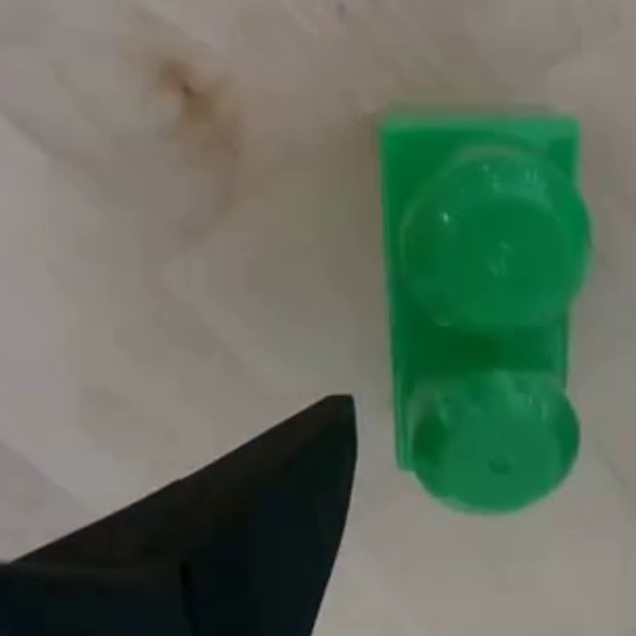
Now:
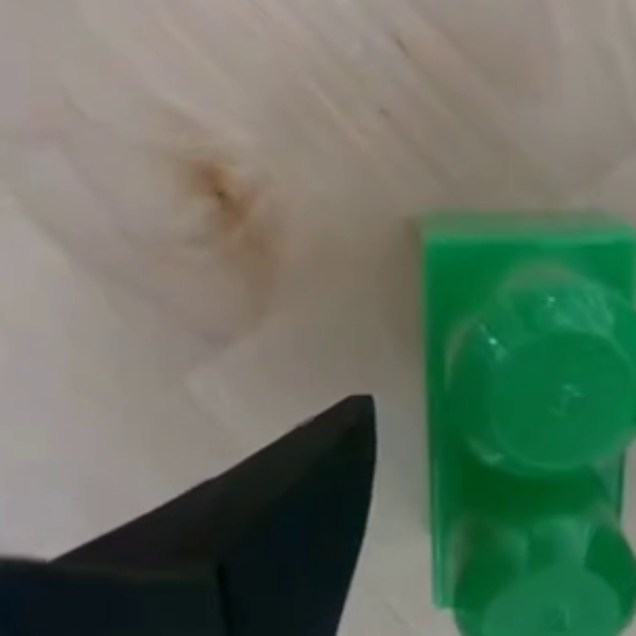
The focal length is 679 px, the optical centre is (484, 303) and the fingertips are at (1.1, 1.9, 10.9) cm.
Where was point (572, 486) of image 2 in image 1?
[516, 343]
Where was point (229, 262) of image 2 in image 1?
[198, 156]
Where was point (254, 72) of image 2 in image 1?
out of view
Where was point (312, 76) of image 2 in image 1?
out of view
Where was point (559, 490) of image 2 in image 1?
[505, 347]
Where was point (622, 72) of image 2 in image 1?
out of view
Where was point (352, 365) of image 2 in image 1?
[318, 253]
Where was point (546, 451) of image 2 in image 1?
[491, 308]
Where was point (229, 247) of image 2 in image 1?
[197, 142]
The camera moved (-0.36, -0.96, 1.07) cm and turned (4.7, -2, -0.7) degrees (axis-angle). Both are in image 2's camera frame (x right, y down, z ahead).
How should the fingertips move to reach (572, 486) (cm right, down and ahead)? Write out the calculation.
In image 1: (516, 343)
Lens distortion: small
Without the rotation = (516, 343) rotated by (-4.7, 2, 0.7) degrees = (539, 400)
Disparity in y = 400 − 486 = -86 px
Pixels from centre = 400 − 303 = 97 px
Depth = (focal length × move down − pixels from centre × move ahead) / disparity = (679 × (-0.96) − 97 × 1.07) / (-86) = (-651.84 − 103.79) / (-86) = -755.63 / (-86) = 8.8 cm
Right of the camera = (x − centre x) × depth / focal length = (572 − 484) × 8.8 / 679 = 1.1 cm
Down from the camera = (y − centre y) × depth / focal length = (486 − 303) × 8.8 / 679 = 2.4 cm
Offset = (right, down, depth) − fingertips = (1.1, 2.4, 8.8) − (1.1, 1.9, 10.9) = (0.0, 0.5, -2.1) cm
Between the fingers? yes
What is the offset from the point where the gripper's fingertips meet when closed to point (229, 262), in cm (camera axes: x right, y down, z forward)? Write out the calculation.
In image 1: (198, 156)
Lens distortion: small
Without the rotation = (198, 156) rotated by (-4.7, 2, 0.7) degrees = (231, 212)
Disparity in y = 212 − 262 = -50 px
Pixels from centre = 212 − 303 = -91 px
Depth = (focal length × move down − pixels from centre × move ahead) / disparity = (679 × (-0.96) − (-91) × 1.07) / (-50) = (-651.84 − (-97.37)) / (-50) = -554.47 / (-50) = 11.1 cm
Right of the camera = (x − centre x) × depth / focal length = (229 − 484) × 11.1 / 679 = -4.2 cm
Down from the camera = (y − centre y) × depth / focal length = (262 − 303) × 11.1 / 679 = -0.7 cm
Offset = (right, down, depth) − fingertips = (-4.2, -0.7, 11.1) − (1.1, 1.9, 10.9) = (-5.3, -2.6, 0.2) cm
Between the fingers? no
